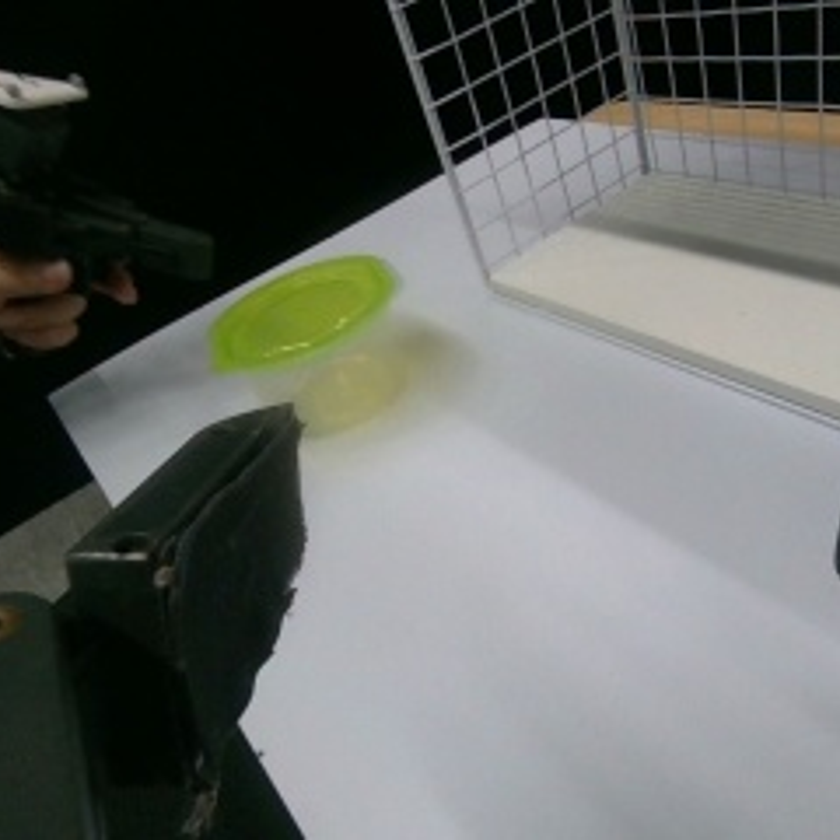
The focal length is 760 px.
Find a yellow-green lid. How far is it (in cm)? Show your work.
Position in the image: (313, 306)
Edge pixels: (211, 349), (393, 276)
Size in pixels = sqrt((393 - 211)^2 + (349 - 276)^2) = 196 px
Real size: about 10.3 cm
Distance from the camera = focal length * real size / size in pixels = 760 * 10.3 / 196 = 39.9 cm
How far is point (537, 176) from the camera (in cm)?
63.0
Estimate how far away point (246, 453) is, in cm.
8.0
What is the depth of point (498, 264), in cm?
52.0
